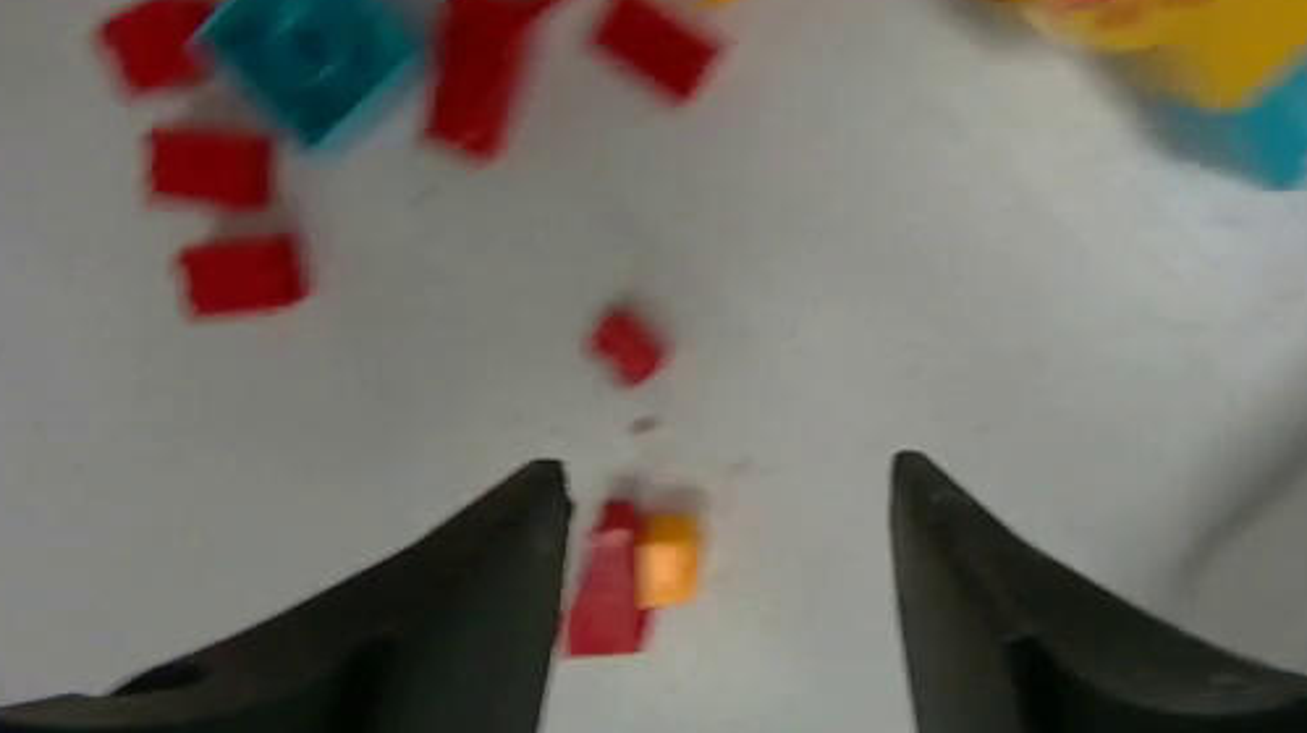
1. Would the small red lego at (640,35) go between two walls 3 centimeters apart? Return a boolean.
True
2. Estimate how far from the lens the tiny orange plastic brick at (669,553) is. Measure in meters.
It's 0.23 meters away.
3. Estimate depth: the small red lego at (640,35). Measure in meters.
About 0.21 meters from the camera.
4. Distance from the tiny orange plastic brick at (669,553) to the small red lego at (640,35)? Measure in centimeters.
Close to 11 centimeters.
